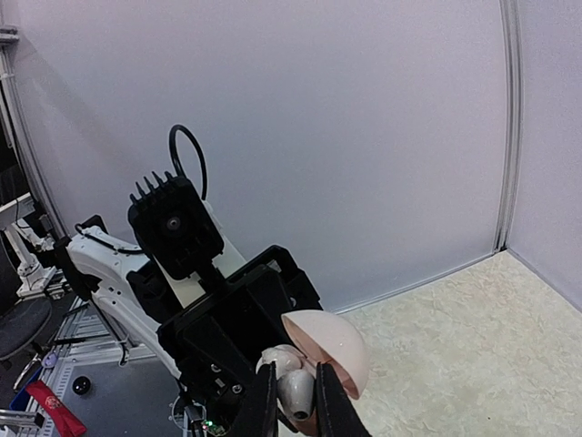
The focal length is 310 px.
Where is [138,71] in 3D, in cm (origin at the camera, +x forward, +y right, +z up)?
(43.1, -25.4, 24.0)

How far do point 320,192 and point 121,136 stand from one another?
1.243ft

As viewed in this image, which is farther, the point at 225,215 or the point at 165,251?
the point at 225,215

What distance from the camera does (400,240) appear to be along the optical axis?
2.199 ft

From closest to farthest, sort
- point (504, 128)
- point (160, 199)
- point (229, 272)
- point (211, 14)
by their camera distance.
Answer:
point (160, 199) < point (229, 272) < point (211, 14) < point (504, 128)

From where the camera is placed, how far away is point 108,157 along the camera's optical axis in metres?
0.479

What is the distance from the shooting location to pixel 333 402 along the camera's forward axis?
69 millimetres

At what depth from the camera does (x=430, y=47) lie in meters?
0.497

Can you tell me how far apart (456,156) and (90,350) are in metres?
1.010

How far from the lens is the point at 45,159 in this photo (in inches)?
17.67

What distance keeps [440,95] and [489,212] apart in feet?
1.166

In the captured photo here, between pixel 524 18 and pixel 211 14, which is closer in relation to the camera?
pixel 211 14

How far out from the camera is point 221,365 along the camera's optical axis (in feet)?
0.455

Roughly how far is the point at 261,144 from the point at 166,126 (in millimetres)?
167

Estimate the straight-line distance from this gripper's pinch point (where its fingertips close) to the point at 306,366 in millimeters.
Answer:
6

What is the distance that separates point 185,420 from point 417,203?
64.3 cm

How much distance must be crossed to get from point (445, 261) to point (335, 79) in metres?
0.529

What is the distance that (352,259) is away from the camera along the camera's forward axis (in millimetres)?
663

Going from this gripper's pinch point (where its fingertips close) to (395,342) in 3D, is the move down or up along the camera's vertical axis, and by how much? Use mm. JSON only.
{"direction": "down", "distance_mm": 192}

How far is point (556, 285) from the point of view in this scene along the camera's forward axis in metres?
0.543

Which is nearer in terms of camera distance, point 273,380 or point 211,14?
point 273,380

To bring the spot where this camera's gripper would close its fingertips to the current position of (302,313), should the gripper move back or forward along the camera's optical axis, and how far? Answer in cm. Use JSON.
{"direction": "forward", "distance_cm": 1.8}

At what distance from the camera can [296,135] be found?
1.736 ft

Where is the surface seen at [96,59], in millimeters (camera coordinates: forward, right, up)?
(404, -329, 265)

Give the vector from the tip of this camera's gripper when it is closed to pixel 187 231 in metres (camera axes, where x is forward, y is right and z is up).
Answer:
(0.054, -0.053, 0.046)

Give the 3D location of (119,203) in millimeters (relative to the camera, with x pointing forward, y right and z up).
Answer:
(518, -322, 26)

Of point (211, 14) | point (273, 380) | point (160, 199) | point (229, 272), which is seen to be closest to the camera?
point (273, 380)
